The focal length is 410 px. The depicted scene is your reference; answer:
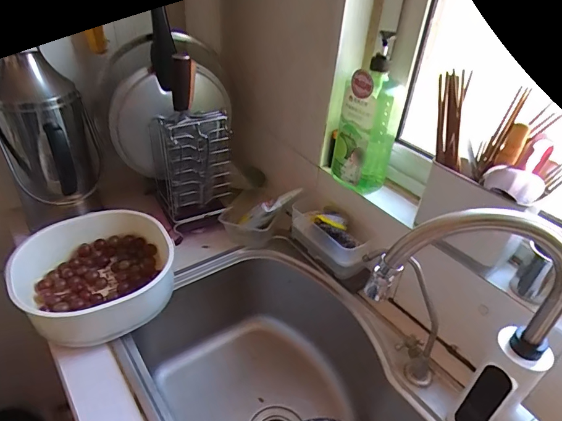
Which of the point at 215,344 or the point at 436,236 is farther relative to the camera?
the point at 215,344

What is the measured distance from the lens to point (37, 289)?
2.372ft

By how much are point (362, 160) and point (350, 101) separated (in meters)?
0.108

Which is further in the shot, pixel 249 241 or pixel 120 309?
pixel 249 241

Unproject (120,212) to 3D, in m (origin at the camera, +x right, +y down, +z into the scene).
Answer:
(-0.317, 0.004, 0.807)

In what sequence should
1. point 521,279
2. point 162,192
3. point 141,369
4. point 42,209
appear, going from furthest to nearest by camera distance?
1. point 162,192
2. point 42,209
3. point 141,369
4. point 521,279

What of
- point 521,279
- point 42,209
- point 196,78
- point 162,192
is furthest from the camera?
point 162,192

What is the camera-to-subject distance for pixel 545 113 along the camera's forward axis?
55.2cm

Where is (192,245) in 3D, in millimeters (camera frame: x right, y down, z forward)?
(-187, 74, 871)

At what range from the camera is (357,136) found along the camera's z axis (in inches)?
28.44

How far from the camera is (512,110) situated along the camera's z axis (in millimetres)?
568

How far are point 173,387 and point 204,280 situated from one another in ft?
0.741

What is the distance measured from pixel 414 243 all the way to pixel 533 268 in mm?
281

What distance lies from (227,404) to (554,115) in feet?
2.467

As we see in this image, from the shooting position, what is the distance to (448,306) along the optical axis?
744 millimetres

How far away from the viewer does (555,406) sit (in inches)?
22.87

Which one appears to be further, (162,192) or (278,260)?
(162,192)

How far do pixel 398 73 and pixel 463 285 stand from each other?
389 millimetres

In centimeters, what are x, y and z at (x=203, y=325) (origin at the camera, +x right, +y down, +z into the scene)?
(-16.7, 24.9, 88.4)

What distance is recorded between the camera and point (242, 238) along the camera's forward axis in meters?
0.884

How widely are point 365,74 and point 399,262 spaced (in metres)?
0.386

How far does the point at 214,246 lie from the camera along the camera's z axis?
2.902ft

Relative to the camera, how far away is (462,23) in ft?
2.295
